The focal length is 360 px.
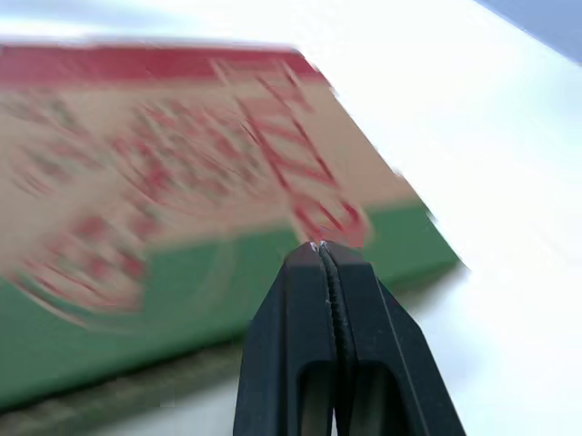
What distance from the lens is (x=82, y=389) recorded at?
95 millimetres

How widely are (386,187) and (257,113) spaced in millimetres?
79

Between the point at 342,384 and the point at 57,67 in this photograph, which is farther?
the point at 57,67

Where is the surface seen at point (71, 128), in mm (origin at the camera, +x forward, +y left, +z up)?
(153, 96, 40)

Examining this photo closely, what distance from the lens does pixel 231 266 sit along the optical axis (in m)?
0.12

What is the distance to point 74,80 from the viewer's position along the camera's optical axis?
176 millimetres

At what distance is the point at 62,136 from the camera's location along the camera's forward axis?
5.86 inches

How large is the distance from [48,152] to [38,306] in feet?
0.23

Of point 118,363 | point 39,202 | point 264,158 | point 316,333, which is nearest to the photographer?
point 316,333

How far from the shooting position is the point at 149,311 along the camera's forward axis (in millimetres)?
105

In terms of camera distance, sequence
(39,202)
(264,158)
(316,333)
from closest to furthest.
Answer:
(316,333) < (39,202) < (264,158)

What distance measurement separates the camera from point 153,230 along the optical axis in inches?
4.91

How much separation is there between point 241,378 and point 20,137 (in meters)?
0.14

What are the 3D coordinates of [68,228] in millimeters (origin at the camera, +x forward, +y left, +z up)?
(120, 76, -3)

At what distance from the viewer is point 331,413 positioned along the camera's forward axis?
61 mm

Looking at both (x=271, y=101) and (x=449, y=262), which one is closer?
(x=449, y=262)

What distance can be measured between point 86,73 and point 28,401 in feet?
0.52

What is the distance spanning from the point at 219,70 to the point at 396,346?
0.20m

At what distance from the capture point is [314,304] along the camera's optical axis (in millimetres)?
66

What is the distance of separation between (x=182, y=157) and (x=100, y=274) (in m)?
0.06

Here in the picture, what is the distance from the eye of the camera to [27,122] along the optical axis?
15.1cm

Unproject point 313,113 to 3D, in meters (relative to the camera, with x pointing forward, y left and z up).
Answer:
(0.203, -0.013, 0.060)

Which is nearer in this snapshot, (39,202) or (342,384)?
(342,384)
